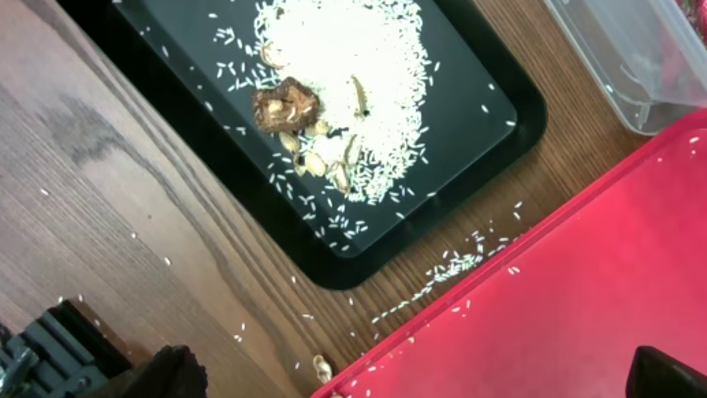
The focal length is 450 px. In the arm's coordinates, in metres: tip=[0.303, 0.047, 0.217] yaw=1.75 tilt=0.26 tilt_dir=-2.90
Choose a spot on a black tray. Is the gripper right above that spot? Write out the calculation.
Black tray: at (164, 55)
Where the gripper would land: (421, 199)
Offset right in the image ~ -0.177 m
Offset up in the image ~ 0.097 m
Image right, in the arm's axes = (cos(yaw), sin(yaw)) = (cos(1.75), sin(1.75)) = (-0.178, 0.984)
Image up, in the arm's axes = (-sin(yaw), cos(yaw)) = (-0.984, -0.178)
Move = offset right * image right + offset up * image up = -0.177 * (-0.178, 0.984) + 0.097 * (-0.984, -0.178) = (-0.064, -0.191) m
Target = tip + move = (0.303, 0.047) + (-0.064, -0.191) = (0.239, -0.144) m
Length of the move = sqrt((-0.064)**2 + (-0.191)**2) = 0.201 m
Lined up (within 0.02 m)? 0.201 >= 0.02, so no
